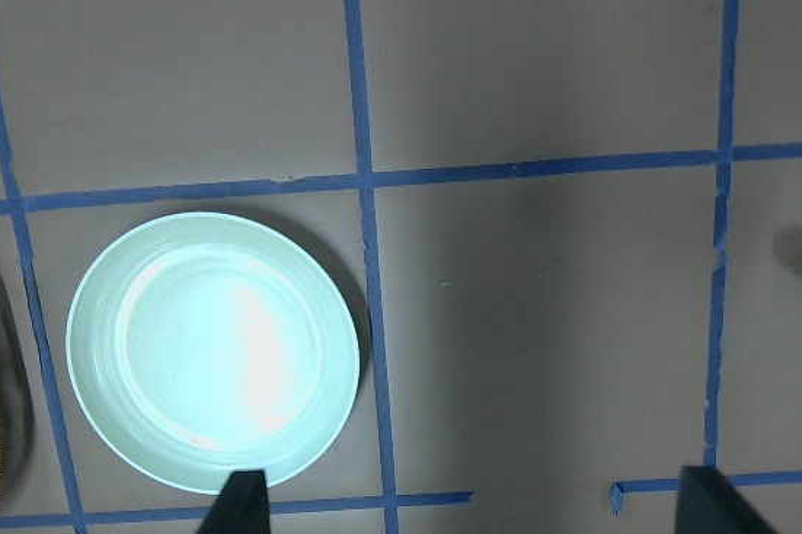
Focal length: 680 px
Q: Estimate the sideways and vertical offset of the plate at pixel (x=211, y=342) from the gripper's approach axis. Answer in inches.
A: 6.5 in left / 1.6 in down
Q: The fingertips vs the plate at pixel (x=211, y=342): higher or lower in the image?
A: lower
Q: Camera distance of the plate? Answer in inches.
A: 18.7 in
